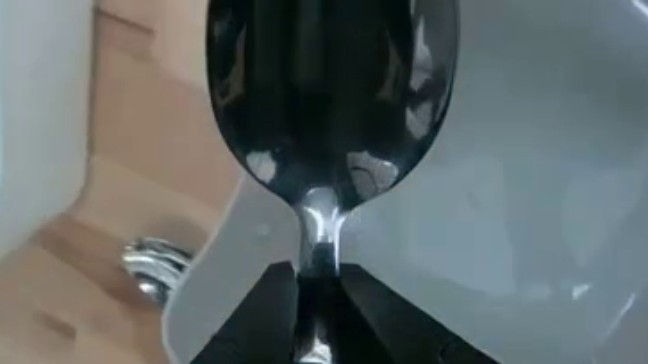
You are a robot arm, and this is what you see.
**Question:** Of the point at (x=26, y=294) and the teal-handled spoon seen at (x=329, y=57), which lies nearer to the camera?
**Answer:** teal-handled spoon seen at (x=329, y=57)

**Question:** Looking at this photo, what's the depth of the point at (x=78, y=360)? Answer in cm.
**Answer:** 27.0

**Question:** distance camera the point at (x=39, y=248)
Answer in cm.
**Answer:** 25.8

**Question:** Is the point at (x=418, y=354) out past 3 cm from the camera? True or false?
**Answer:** True.

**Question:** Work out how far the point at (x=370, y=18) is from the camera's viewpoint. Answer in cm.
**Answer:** 8.8

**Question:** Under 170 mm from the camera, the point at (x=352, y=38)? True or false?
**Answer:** True.

